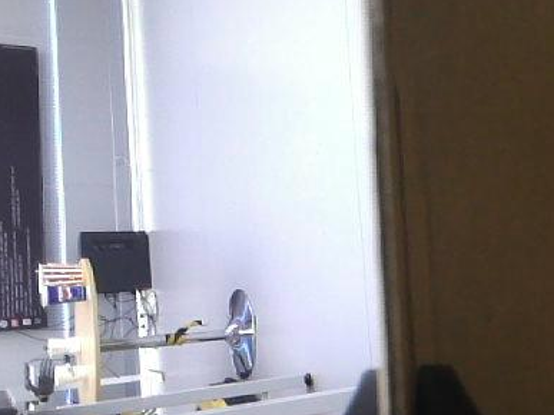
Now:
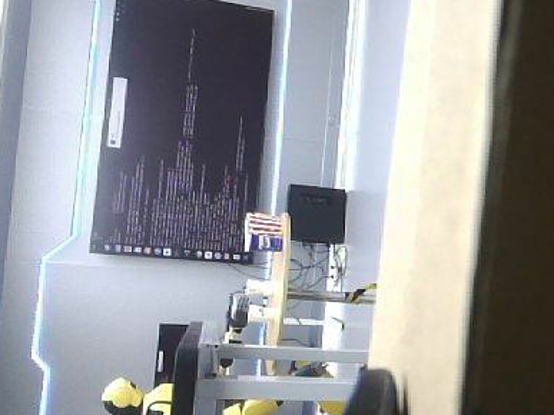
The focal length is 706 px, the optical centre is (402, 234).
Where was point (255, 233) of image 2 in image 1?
[52, 285]
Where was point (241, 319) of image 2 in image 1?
[46, 386]
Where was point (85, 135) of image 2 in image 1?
out of view
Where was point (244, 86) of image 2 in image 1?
[11, 133]
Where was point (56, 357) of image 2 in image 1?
out of view
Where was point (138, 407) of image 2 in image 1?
out of view
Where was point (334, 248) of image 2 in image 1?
[141, 294]
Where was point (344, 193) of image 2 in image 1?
[145, 235]
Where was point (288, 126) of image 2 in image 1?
[70, 171]
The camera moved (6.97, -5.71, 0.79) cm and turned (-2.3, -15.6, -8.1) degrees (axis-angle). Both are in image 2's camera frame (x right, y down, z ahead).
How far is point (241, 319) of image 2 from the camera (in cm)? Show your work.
Match in image 1: (46, 386)
Lens distortion: small
Without the rotation = (46, 386) rotated by (2.3, 15.6, 8.1) degrees = (250, 310)
Disparity in x = 250 − 241 = 9 px, too small to triangulate
Depth ≈ 503.1 cm
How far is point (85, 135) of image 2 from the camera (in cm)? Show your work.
Match in image 1: out of view, so can't triangulate
Depth ≈ 547.9 cm
